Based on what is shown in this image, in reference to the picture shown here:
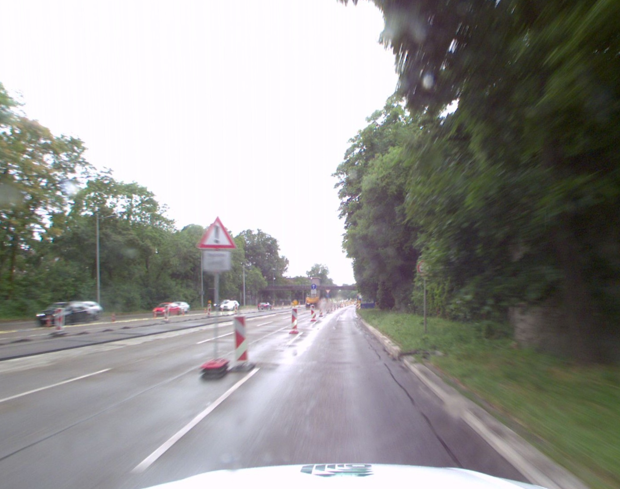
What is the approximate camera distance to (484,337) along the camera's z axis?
11.9 meters

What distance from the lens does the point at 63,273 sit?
4268 centimetres

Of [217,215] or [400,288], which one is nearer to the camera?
[217,215]

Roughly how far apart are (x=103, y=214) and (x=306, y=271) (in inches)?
887

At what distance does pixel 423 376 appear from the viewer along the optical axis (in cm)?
798

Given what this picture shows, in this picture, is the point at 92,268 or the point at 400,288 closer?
the point at 400,288

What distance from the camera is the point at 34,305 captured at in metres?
36.1

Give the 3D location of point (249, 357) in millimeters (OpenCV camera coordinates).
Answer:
(-1363, 2581, 9795)

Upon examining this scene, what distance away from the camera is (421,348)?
38.9ft

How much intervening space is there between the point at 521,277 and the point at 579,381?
1.88 meters

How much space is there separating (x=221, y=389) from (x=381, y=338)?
1013 centimetres

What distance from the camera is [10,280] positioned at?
118ft

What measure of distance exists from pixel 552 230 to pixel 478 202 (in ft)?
5.11

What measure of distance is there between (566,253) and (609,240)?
1.50 m

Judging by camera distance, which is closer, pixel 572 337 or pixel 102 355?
pixel 572 337

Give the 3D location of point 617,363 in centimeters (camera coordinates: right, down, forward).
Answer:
(542, 206, 718)

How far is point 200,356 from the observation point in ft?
39.7

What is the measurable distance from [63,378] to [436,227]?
787cm

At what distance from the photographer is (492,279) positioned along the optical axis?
7242 millimetres

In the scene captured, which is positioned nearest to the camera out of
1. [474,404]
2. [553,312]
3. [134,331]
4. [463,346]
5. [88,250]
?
[474,404]

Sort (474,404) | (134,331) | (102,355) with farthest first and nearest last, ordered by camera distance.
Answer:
(134,331), (102,355), (474,404)

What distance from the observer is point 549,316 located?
29.4 feet

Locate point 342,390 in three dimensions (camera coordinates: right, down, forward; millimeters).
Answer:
(566, 2437, 7029)
